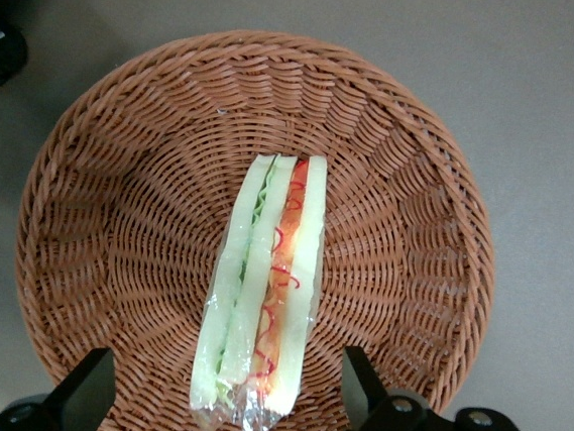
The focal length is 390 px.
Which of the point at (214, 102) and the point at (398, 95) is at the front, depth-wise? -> The point at (398, 95), I think.
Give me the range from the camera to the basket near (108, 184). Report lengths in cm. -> Close to 26.5 centimeters.
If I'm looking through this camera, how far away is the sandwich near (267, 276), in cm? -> About 19.4 centimeters.
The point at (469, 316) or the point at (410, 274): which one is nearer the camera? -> The point at (469, 316) is nearer.
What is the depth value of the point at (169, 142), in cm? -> Depth: 26.5 centimeters.
